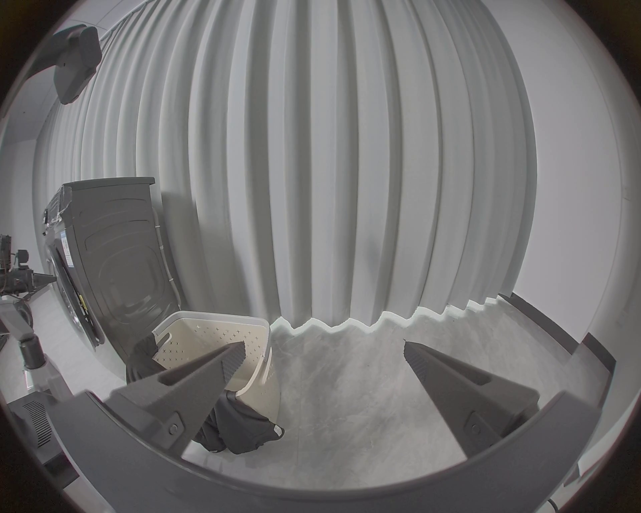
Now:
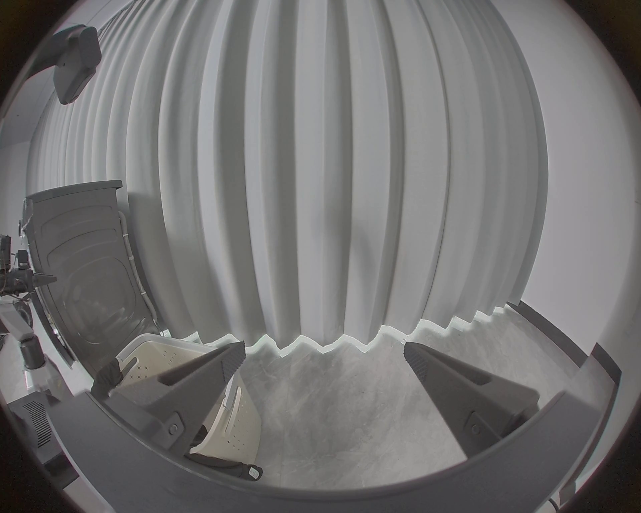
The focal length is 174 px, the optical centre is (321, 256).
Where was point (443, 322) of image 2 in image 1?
[438, 309]
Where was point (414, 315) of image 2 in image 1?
[412, 301]
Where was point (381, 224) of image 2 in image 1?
[382, 221]
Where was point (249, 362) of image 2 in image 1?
[266, 342]
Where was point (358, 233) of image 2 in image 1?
[363, 229]
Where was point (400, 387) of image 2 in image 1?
[400, 362]
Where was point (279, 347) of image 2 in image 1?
[293, 327]
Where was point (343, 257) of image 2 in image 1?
[351, 249]
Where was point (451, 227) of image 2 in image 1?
[443, 225]
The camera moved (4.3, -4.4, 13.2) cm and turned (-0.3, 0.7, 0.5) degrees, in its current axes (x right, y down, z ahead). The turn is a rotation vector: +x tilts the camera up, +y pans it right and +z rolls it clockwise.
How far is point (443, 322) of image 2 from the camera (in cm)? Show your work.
Match in image 1: (438, 309)
Lens distortion: too large to triangulate
Estimated depth ≈ 79.8 cm
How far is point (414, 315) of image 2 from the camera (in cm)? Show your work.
Match in image 1: (412, 301)
Lens distortion: too large to triangulate
Estimated depth ≈ 75.7 cm
